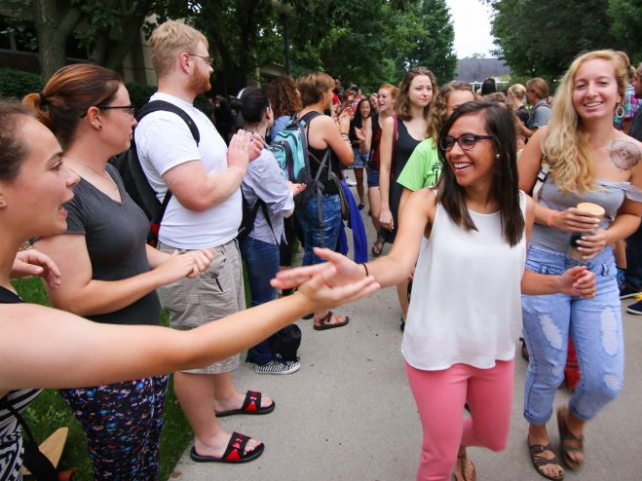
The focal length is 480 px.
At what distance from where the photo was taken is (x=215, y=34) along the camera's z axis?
12.7 m

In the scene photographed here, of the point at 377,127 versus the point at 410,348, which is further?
the point at 377,127

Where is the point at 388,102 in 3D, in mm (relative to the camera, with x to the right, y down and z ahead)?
(862, -1752, 5870)

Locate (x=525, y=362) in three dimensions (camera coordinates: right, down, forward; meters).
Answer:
(1.63, 0.97, 3.72)

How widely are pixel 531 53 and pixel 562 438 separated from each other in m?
28.0

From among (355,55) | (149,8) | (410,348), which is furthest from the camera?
(355,55)

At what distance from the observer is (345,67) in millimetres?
28731

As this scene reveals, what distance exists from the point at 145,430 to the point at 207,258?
75cm

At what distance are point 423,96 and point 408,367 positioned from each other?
280 cm

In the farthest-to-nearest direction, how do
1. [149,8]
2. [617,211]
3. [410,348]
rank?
1. [149,8]
2. [617,211]
3. [410,348]

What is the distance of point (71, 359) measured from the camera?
1113mm

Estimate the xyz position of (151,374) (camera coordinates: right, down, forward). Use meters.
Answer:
(-0.39, 0.31, 1.19)

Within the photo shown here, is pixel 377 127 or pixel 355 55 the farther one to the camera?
pixel 355 55

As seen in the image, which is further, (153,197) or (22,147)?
(153,197)

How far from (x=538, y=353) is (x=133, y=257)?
2.02m

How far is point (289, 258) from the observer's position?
5.08m

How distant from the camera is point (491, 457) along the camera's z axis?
281 cm

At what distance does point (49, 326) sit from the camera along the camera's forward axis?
112 centimetres

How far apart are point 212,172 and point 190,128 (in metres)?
0.26

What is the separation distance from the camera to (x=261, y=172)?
3.54 meters

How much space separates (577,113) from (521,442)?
198 cm

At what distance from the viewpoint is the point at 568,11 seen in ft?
72.8

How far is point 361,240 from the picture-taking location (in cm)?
438
